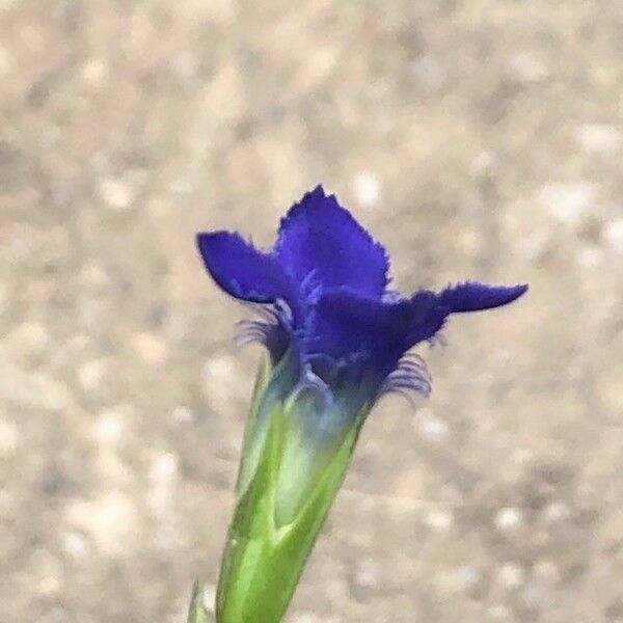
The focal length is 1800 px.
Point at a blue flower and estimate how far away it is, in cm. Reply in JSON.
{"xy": [314, 382], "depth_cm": 17.6}
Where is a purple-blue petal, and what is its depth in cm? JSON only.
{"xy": [373, 326], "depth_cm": 17.4}
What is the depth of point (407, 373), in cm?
19.2
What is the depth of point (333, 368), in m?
0.177
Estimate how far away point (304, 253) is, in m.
0.177
